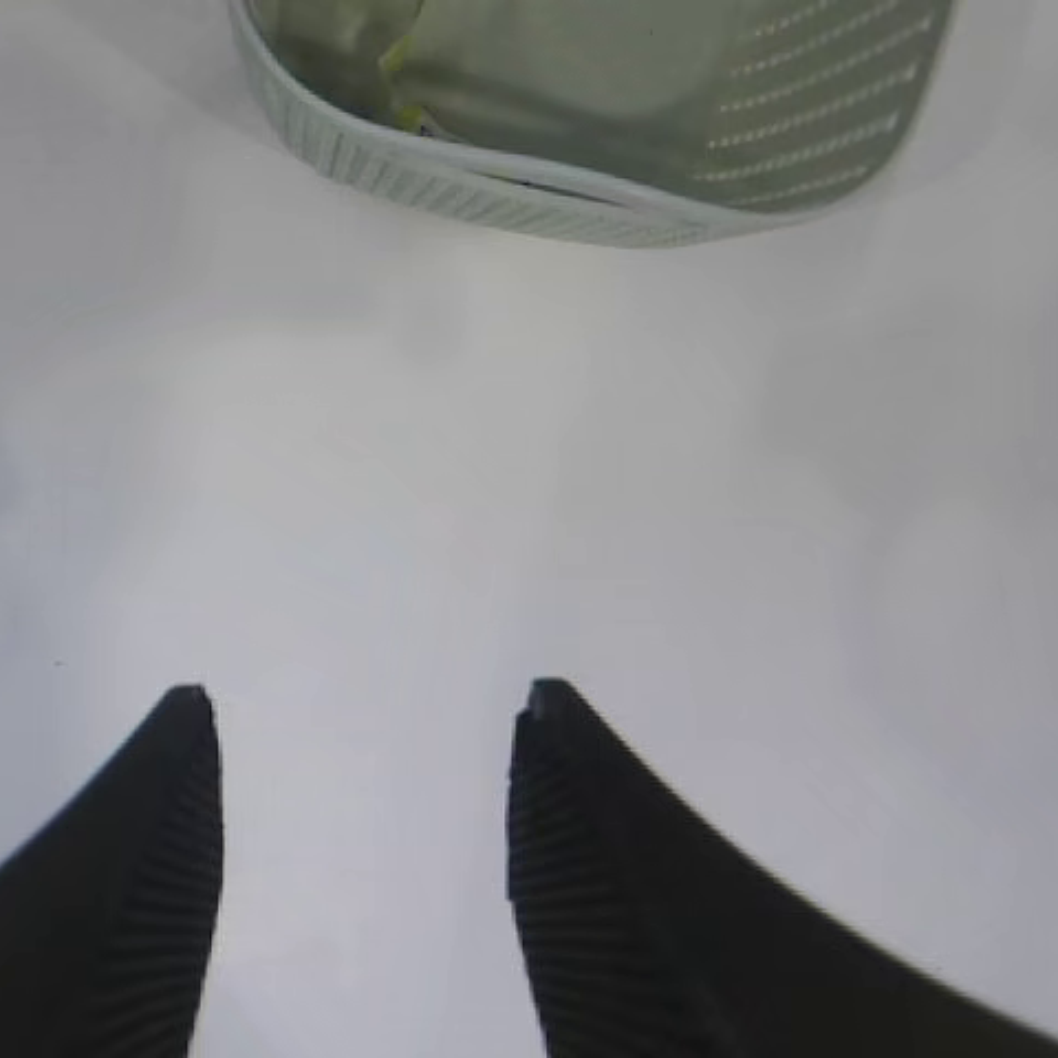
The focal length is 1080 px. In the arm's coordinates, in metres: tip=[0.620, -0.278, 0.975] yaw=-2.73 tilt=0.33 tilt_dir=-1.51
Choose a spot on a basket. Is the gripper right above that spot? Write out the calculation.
Basket: pixel (591, 177)
Spot straight below the gripper: (273, 507)
Offset right in the picture ≈ 0.060 m
Offset up in the picture ≈ 0.077 m
Picture right, in the arm's axes = (cos(yaw), sin(yaw)) = (cos(-2.73), sin(-2.73)) = (-0.916, -0.400)
Picture up, in the arm's axes = (-sin(yaw), cos(yaw)) = (0.400, -0.916)
Move = offset right × picture right + offset up × picture up = 0.060 × (-0.916, -0.400) + 0.077 × (0.400, -0.916) = (-0.024, -0.095) m
Goal = tip + move = (0.620, -0.278) + (-0.024, -0.095) = (0.596, -0.373) m
Length of the move = √((-0.024)² + (-0.095)²) = 0.098 m
Lined up (within 0.02 m)? 0.098 ≥ 0.02, so no
